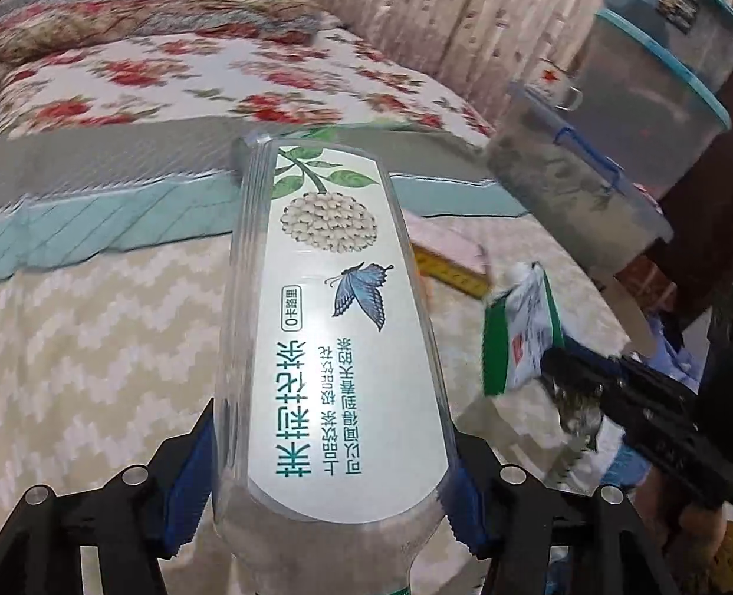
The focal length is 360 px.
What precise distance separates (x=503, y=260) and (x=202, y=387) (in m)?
0.368

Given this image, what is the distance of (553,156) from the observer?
633 mm

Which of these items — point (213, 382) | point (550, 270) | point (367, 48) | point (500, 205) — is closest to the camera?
point (213, 382)

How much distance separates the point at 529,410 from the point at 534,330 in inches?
5.14

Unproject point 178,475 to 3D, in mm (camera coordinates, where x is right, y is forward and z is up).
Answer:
(-39, 62, -38)

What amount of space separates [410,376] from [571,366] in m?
0.140

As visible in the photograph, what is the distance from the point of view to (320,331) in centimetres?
8.6

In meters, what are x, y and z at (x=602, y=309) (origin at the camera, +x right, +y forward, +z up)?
(0.381, 0.490, -0.013)

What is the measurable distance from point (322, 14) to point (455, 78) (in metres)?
0.639

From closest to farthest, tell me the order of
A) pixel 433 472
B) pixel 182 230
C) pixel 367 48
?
1. pixel 433 472
2. pixel 182 230
3. pixel 367 48

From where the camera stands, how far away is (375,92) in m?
0.984

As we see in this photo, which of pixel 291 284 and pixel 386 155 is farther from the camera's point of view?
pixel 386 155

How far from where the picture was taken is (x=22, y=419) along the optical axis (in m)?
0.109

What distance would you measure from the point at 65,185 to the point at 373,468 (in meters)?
0.322

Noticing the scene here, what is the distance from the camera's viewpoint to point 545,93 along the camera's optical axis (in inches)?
23.31

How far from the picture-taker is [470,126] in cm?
111.0

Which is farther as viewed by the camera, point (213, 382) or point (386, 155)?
point (386, 155)

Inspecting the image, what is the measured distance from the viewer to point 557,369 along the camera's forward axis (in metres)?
0.183

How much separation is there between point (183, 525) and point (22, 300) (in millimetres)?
194

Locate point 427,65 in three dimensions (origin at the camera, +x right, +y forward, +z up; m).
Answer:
(0.290, 1.317, 0.998)

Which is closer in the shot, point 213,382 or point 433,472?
point 433,472

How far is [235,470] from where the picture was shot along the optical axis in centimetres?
6.6

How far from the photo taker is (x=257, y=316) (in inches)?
3.41
